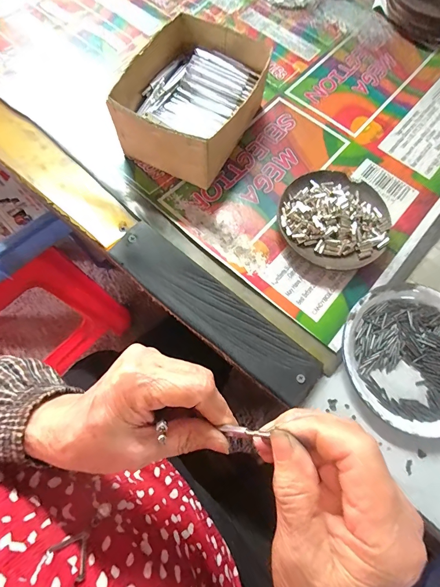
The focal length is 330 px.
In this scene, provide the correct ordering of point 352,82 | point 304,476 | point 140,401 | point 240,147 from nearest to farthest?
point 304,476, point 140,401, point 240,147, point 352,82

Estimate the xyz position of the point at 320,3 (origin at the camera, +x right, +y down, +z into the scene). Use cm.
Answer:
(14.3, -41.2, 46.6)

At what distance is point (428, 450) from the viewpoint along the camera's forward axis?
284mm

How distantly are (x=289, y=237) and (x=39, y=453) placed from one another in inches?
10.77

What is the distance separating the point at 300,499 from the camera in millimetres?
153

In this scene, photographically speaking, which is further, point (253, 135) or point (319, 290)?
point (253, 135)

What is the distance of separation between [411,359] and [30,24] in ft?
2.081

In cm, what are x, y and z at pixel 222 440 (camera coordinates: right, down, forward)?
(0.2, 8.8, 19.6)

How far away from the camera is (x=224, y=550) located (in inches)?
13.13

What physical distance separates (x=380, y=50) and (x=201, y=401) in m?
0.529

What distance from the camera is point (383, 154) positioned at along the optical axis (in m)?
0.391

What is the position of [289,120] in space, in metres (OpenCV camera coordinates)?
(0.085, -0.211, 0.401)

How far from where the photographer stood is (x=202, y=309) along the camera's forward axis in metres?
0.310

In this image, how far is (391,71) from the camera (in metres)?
0.439

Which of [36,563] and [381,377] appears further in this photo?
[381,377]

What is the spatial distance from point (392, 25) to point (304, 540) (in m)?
0.628

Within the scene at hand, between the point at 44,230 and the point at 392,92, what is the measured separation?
1.644ft

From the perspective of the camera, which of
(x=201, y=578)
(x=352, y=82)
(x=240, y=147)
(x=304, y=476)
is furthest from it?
(x=352, y=82)

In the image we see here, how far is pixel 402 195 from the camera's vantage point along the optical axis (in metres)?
0.371

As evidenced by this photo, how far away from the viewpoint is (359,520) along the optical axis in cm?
14.1

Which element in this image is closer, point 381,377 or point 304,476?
point 304,476

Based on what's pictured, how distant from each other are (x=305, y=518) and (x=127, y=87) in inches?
15.18

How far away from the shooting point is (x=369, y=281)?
333 mm
